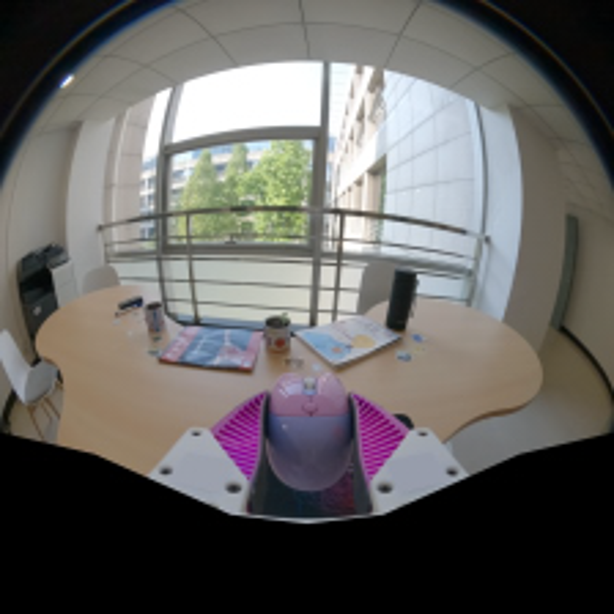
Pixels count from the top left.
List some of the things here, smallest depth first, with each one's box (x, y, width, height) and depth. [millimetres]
white mug: [263, 318, 28, 33], 620 mm
blue and red magazine: [159, 326, 104, 44], 634 mm
white mug: [145, 302, 19, 32], 669 mm
white illustrated magazine: [296, 315, 104, 52], 689 mm
black cylindrical bottle: [386, 269, 31, 63], 751 mm
white chair: [356, 260, 41, 55], 1493 mm

